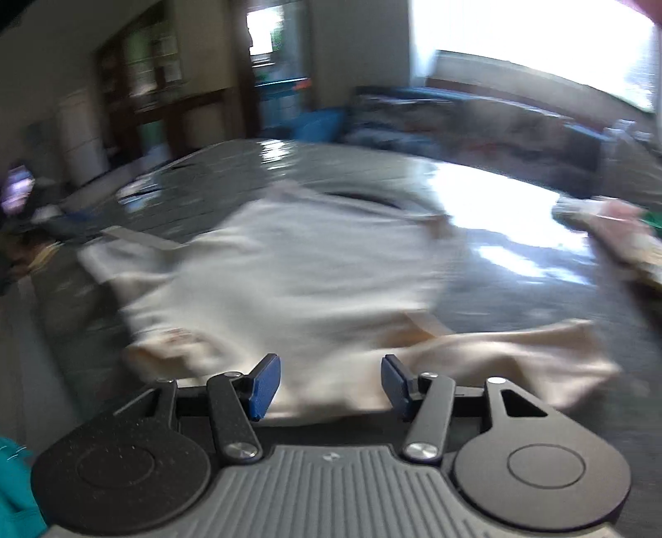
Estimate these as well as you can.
Checking point (555, 291) against point (212, 99), the one with less depth is point (555, 291).
Looking at point (573, 407) and point (173, 156), the camera sits closer to point (573, 407).
The distance of point (212, 99) from point (555, 291) is about 116.8in.
Of the two, point (399, 67) and point (248, 323), the farther is point (399, 67).
Point (349, 323) is at a depth of 9.9in.
